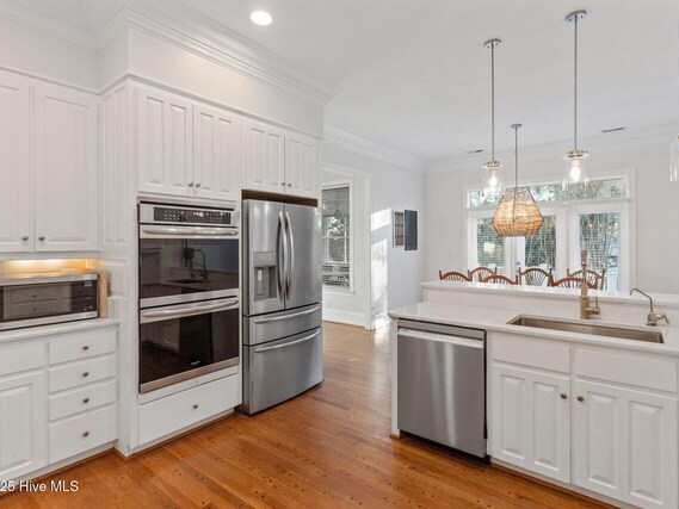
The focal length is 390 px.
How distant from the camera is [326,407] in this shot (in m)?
3.35

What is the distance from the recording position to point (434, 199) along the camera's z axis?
7.47m

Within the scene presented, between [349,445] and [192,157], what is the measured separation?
232cm

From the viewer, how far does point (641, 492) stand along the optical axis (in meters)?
1.88

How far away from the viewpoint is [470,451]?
2.42 m

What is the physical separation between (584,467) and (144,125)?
3.29 meters

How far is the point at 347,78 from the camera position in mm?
3706

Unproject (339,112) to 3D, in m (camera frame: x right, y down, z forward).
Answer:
(0.00, -1.72, 4.73)

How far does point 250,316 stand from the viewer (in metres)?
3.18

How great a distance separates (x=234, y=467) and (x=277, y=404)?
93cm

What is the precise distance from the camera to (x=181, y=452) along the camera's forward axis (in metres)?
2.66

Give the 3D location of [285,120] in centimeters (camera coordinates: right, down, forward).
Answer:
(-48, -120, 350)

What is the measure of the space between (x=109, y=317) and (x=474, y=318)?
2463 mm

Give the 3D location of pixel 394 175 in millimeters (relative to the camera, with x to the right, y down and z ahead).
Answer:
(963, -1372, 6743)

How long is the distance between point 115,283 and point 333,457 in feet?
6.16

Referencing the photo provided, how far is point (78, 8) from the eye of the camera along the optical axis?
254cm

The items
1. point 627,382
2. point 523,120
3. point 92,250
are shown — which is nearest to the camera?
point 627,382

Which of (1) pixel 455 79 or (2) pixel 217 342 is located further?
(1) pixel 455 79

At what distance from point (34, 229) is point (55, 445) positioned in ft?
4.38

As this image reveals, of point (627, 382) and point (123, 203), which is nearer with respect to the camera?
point (627, 382)

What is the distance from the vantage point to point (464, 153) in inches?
263

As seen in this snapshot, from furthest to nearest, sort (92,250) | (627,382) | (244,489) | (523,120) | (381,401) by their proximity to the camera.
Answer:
(523,120), (381,401), (92,250), (244,489), (627,382)

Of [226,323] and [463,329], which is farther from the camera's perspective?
[226,323]
